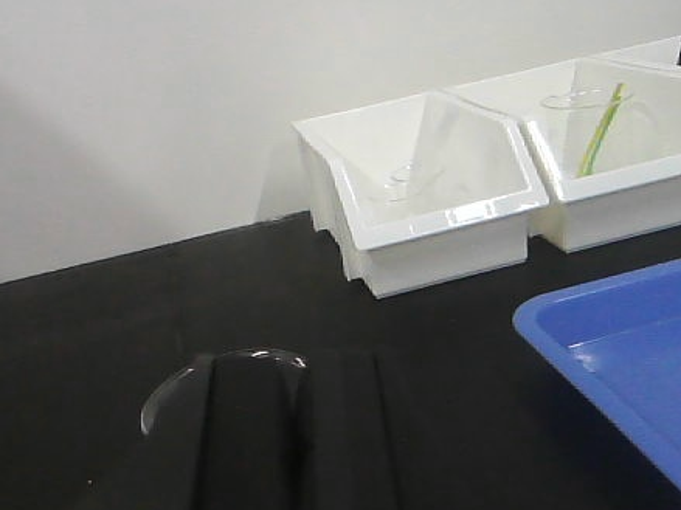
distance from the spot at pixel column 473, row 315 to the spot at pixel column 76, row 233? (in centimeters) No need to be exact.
I get 45 centimeters.
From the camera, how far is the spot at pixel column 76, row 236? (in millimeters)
Looks like 805 millimeters.
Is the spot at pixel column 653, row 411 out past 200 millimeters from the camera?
yes
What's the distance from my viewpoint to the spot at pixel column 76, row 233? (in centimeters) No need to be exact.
I'd say 80 centimeters.
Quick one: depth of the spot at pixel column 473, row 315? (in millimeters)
It's 563 millimeters away.
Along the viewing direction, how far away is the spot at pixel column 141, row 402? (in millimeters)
About 526 millimeters from the camera.
